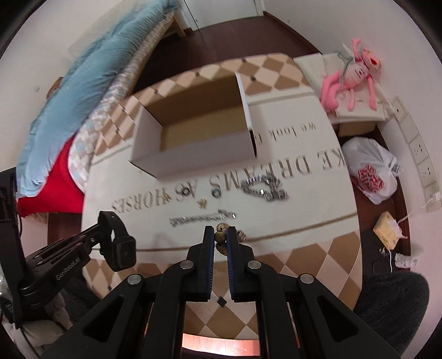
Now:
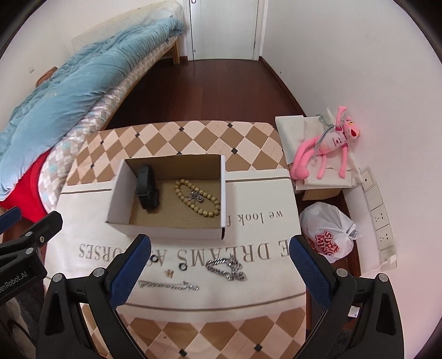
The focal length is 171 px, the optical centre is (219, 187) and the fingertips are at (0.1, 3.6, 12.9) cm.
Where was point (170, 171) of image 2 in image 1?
[190, 106]
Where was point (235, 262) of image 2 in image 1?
[273, 179]
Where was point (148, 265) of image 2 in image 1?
[179, 200]
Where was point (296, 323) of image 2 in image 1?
[351, 254]
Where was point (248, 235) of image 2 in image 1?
[283, 149]
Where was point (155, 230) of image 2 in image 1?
[181, 154]
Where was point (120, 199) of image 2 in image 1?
[143, 137]
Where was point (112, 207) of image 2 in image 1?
[136, 144]
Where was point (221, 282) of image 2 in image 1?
[261, 204]
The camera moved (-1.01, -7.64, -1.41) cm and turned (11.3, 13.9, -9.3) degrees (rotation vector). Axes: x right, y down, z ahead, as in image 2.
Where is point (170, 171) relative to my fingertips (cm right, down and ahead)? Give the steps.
Same point in image 1: (190, 106)
Lens distortion: too large to triangulate
Estimated depth ~ 30.4 cm
Right of the camera ~ -9.0 cm
Down from the camera ~ -3.0 cm
Offset = (right, down, depth) - fingertips = (-9.0, -3.0, 30.4) - (0.1, 3.6, 12.9) = (-9.1, -6.6, 17.5) cm
Between the fingers? no
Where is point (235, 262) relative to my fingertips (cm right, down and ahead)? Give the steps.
Same point in image 1: (273, 179)
Lens distortion: too large to triangulate
Estimated depth ~ 25.4 cm
Right of the camera ~ 2.5 cm
Down from the camera ~ 12.0 cm
Offset = (right, down, depth) - fingertips = (2.5, 12.0, 25.4) - (0.1, 3.6, 12.9) = (2.4, 8.4, 12.5) cm
Between the fingers? no
